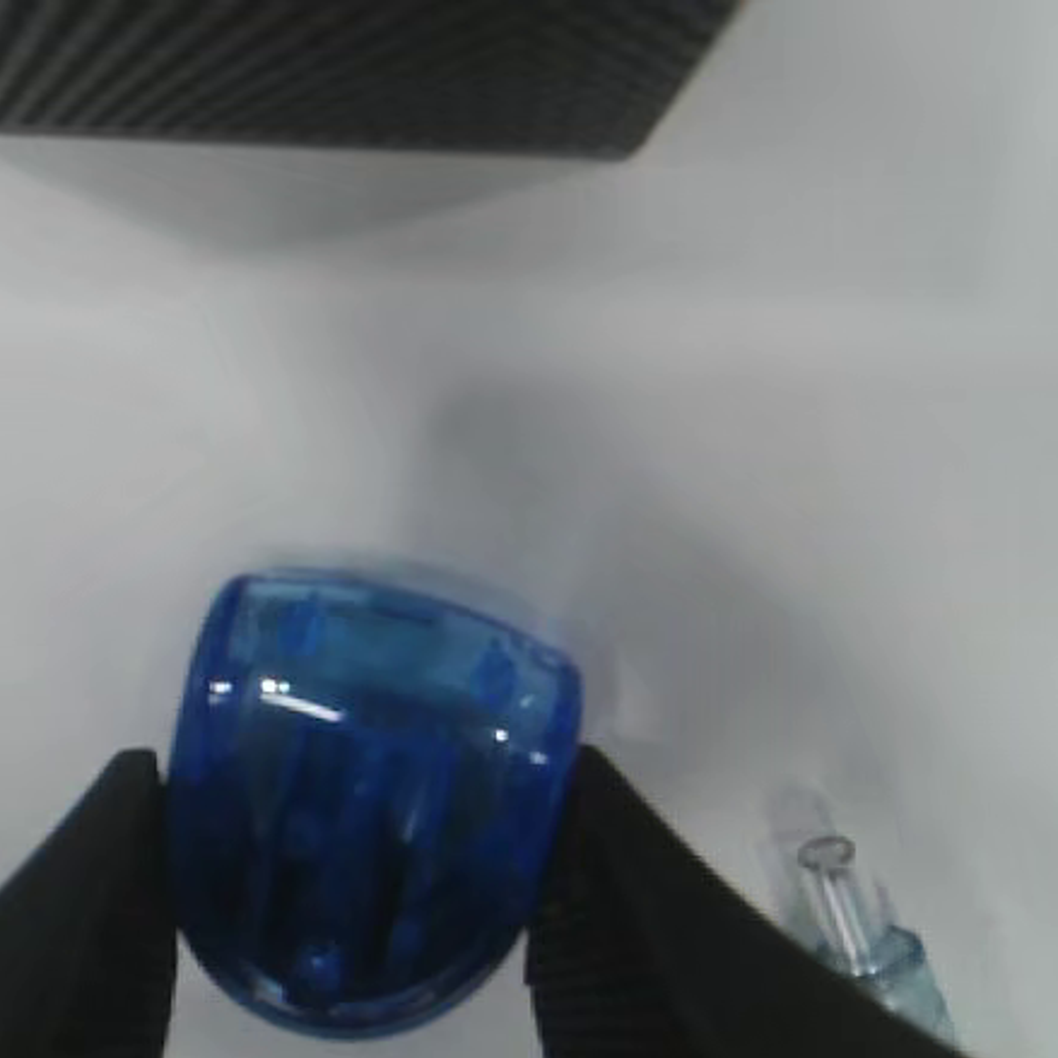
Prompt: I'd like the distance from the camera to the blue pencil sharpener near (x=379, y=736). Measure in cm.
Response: 10.4 cm

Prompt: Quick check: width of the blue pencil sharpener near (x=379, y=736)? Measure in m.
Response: 0.035 m

